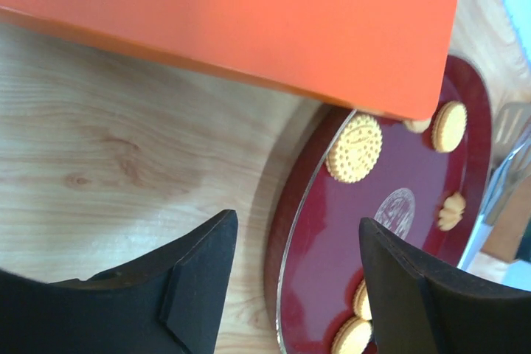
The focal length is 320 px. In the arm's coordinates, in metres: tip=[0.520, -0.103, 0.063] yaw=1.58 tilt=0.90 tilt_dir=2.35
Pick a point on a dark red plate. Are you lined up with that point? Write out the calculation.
Dark red plate: pixel (312, 268)
Where the gripper would land, going straight down: (244, 194)
Error right in the picture: about 0.055 m
Error up in the picture: about -0.071 m
Picture right, in the arm's axes = (cos(yaw), sin(yaw)) = (cos(1.58), sin(1.58)) = (-0.009, 1.000)
Picture up, in the arm's axes = (-sin(yaw), cos(yaw)) = (-1.000, -0.009)
Move = error right * picture right + error up * picture up = 0.055 * (-0.009, 1.000) + (-0.071) * (-1.000, -0.009) = (0.071, 0.056) m
New position = tip + move = (0.520, -0.103) + (0.071, 0.056) = (0.591, -0.047) m
Distance to move = sqrt(0.071^2 + 0.056^2) = 0.090 m
Lined up (within 0.02 m)? 0.090 >= 0.02, so no
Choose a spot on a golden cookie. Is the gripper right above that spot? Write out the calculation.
Golden cookie: pixel (355, 150)
Where the gripper would land, going straight down: (244, 194)
Error right in the picture: about 0.075 m
Error up in the picture: about 0.019 m
Picture right, in the arm's axes = (cos(yaw), sin(yaw)) = (cos(1.58), sin(1.58)) = (-0.009, 1.000)
Picture up, in the arm's axes = (-sin(yaw), cos(yaw)) = (-1.000, -0.009)
Move = error right * picture right + error up * picture up = 0.075 * (-0.009, 1.000) + 0.019 * (-1.000, -0.009) = (-0.020, 0.075) m
New position = tip + move = (0.520, -0.103) + (-0.020, 0.075) = (0.500, -0.028) m
Distance to move = sqrt((-0.020)^2 + 0.075^2) = 0.078 m
Lined up (within 0.02 m)? 0.078 >= 0.02, so no
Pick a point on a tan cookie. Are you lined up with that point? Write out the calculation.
Tan cookie: pixel (351, 339)
Where the gripper would land, going straight down: (244, 194)
Error right in the picture: about 0.101 m
Error up in the picture: about -0.160 m
Picture right, in the arm's axes = (cos(yaw), sin(yaw)) = (cos(1.58), sin(1.58)) = (-0.009, 1.000)
Picture up, in the arm's axes = (-sin(yaw), cos(yaw)) = (-1.000, -0.009)
Move = error right * picture right + error up * picture up = 0.101 * (-0.009, 1.000) + (-0.160) * (-1.000, -0.009) = (0.159, 0.102) m
New position = tip + move = (0.520, -0.103) + (0.159, 0.102) = (0.679, -0.001) m
Distance to move = sqrt(0.159^2 + 0.102^2) = 0.189 m
Lined up (within 0.02 m)? 0.189 >= 0.02, so no
